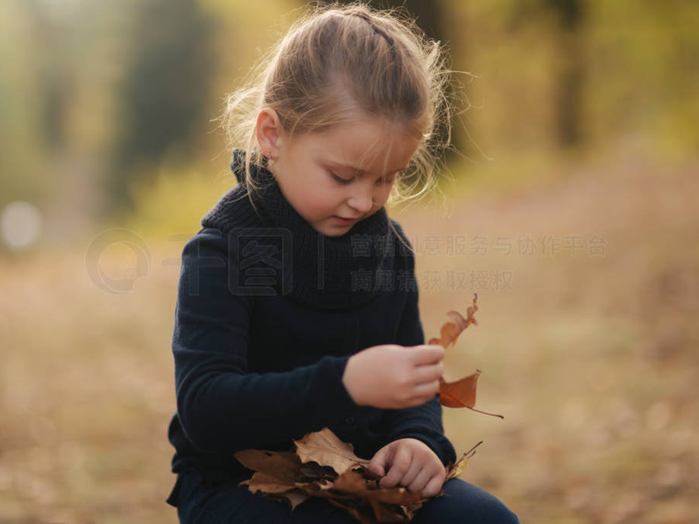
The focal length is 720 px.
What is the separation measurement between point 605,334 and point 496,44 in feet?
30.8

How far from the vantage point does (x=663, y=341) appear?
4687mm

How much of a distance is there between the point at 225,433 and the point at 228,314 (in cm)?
23

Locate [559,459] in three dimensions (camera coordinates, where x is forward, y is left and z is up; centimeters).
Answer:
(344, -100, -94)

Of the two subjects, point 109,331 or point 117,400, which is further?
point 109,331

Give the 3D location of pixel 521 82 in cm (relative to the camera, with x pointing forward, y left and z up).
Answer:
(1529, -363, 379)

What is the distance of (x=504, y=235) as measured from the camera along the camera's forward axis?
6963 mm

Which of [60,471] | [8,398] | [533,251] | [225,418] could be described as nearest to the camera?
[225,418]

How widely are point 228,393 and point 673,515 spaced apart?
221 cm

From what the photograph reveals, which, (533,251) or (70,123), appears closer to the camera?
(533,251)

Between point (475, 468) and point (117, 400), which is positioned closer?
point (475, 468)

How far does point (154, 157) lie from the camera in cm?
1851

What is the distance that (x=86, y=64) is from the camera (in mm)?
21268

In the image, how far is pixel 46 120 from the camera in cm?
2300

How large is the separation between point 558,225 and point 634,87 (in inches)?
316

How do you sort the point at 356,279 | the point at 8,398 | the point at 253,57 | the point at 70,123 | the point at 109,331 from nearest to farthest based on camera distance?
the point at 356,279 < the point at 8,398 < the point at 109,331 < the point at 253,57 < the point at 70,123

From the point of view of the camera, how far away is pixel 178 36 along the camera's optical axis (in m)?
17.7

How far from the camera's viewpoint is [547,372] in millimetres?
4536

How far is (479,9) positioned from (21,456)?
10517mm

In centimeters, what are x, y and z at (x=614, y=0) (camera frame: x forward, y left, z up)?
(1094, -401, 395)

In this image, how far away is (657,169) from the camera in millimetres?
8373

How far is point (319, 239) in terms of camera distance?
4.89 ft

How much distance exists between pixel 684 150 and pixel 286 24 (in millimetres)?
9697
